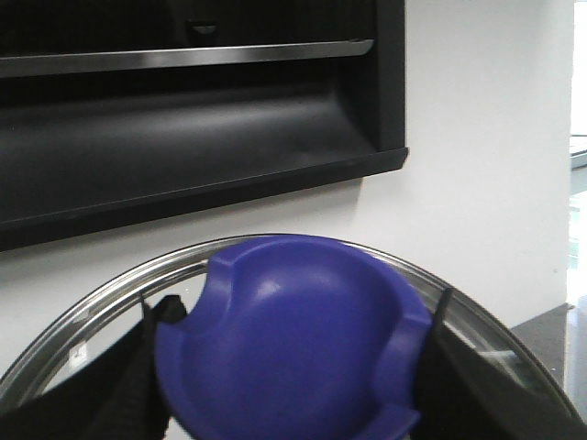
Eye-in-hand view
Does point x=315, y=88 appear deeper in the image than point x=479, y=61?

no

Hey, which is nearer the camera, point x=50, y=41 or point x=560, y=41? Tell me briefly.

In the depth comparison of point x=50, y=41 and point x=560, y=41, the closer one is point x=50, y=41.

If you measured straight from point x=406, y=187 to point x=560, y=41 with a ruler, what would you get? Tell me briefly.

The direct distance between point x=406, y=187 and point x=560, y=41 works out to 31.7 centimeters.

Depth-wise, point x=71, y=43 or point x=435, y=225: which comes first? Tell me briefly.

From the camera's viewpoint, the closer of point x=71, y=43 and point x=435, y=225 is point x=71, y=43.

How far back from the lens is point x=406, y=187? Tell me briefly.

The distance between the lens and point x=406, y=187 is 56.9 centimeters.

what's the real distance point x=50, y=41 to point x=315, y=88
Tell me briefly.

Taking depth into account, point x=50, y=41 and point x=315, y=88 are 23.7 centimeters apart.

Based on this photo, what's the distance between point x=479, y=61 and point x=435, y=225? Tell me briefly.

The Euclidean distance from point x=479, y=61 to point x=435, y=225 measures 21.6 centimeters.

